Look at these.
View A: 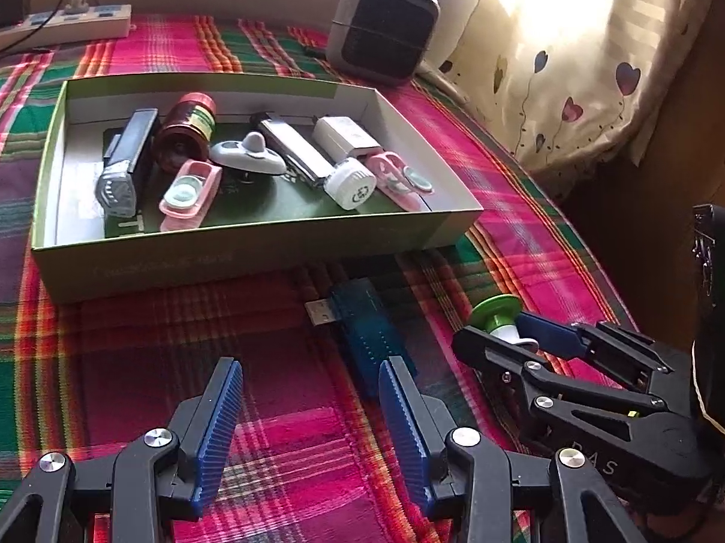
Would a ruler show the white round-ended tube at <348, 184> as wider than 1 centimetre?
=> yes
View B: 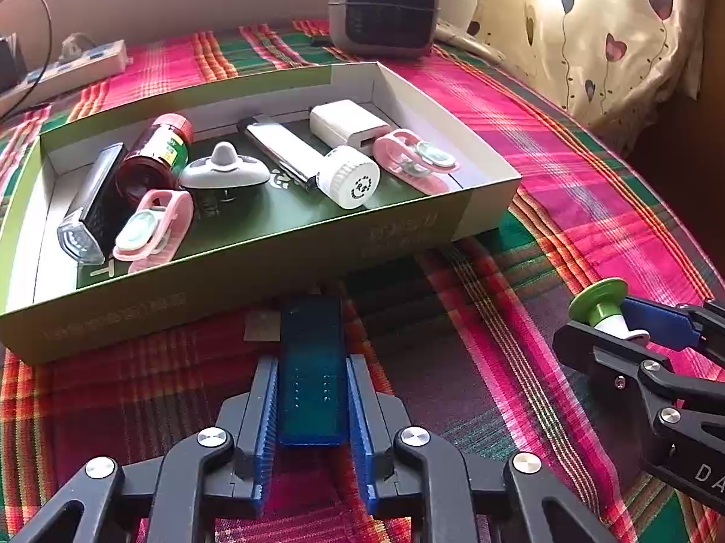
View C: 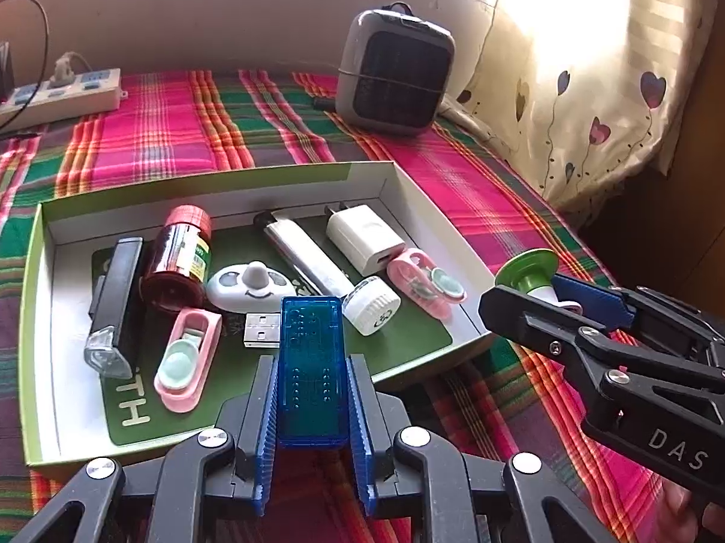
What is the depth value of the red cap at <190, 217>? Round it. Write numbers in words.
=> nineteen centimetres
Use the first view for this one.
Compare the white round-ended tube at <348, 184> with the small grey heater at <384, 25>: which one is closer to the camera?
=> the white round-ended tube
